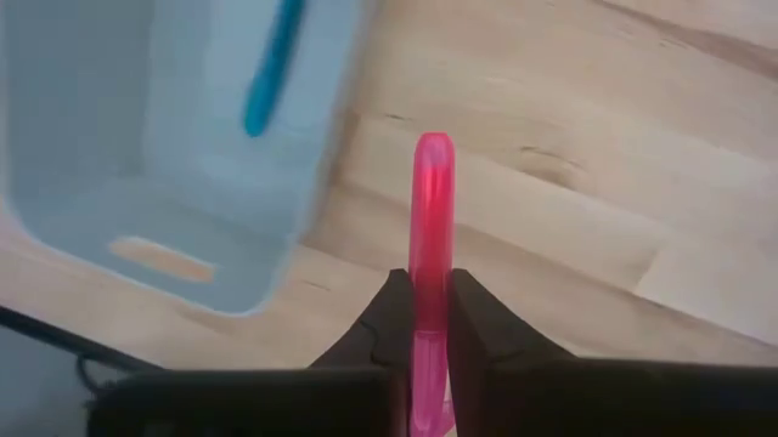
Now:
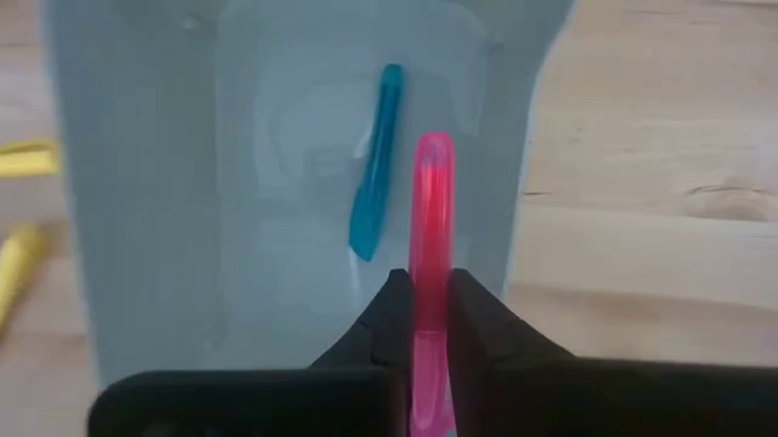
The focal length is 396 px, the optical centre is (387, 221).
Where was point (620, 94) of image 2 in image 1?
[478, 50]
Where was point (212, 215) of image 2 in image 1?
[140, 71]
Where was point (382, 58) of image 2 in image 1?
out of view
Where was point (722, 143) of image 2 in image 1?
[552, 114]
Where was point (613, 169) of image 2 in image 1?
[462, 113]
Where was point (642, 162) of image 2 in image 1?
[486, 113]
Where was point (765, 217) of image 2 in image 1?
[574, 186]
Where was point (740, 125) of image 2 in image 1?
[568, 102]
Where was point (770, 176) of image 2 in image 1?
[584, 152]
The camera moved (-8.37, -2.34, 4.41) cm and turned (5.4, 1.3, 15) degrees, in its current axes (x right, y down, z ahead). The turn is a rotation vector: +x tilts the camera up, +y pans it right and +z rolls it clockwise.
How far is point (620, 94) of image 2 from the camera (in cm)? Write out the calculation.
Match in image 1: (478, 50)
Lens distortion: small
Corrected for the turn = (478, 50) rotated by (-5.4, -1.3, -15) degrees = (425, 77)
Parallax in x = 425 - 620 = -195 px
Pixels from centre = 425 - 387 = 38 px
Depth = (focal length * move right - pixels from centre * move ahead) / parallax = (396 * (-8.37) - 38 * 4.41) / (-195) = (-3314.52 - 167.58) / (-195) = -3482.1 / (-195) = 17.9 cm
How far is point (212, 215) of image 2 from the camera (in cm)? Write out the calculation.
Match in image 1: (140, 71)
Lens distortion: small
Corrected for the turn = (140, 71) rotated by (-5.4, -1.3, -15) degrees = (108, 179)
Parallax in x = 108 - 212 = -104 px
Pixels from centre = 108 - 387 = -279 px
Depth = (focal length * move right - pixels from centre * move ahead) / parallax = (396 * (-8.37) - (-279) * 4.41) / (-104) = (-3314.52 - (-1230.39)) / (-104) = -2084.13 / (-104) = 20.0 cm
